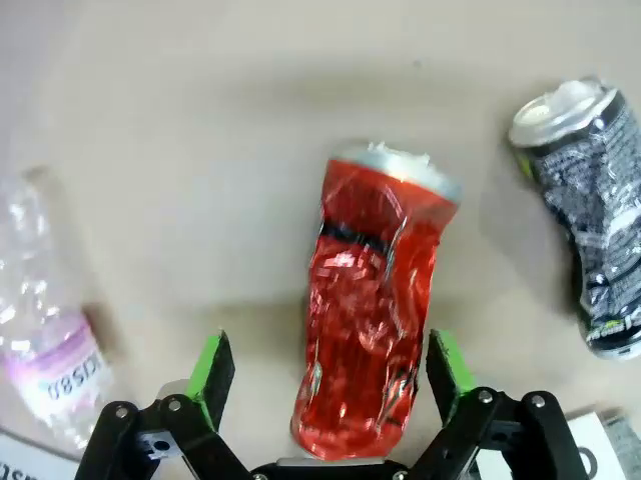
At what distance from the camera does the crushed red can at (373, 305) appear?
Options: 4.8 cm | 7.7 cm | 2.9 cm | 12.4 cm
12.4 cm
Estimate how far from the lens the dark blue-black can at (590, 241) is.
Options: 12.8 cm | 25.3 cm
12.8 cm
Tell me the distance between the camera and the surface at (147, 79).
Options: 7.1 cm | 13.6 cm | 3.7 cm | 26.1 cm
13.6 cm
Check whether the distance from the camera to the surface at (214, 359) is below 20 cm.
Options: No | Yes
Yes
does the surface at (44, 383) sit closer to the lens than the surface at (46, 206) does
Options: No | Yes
Yes
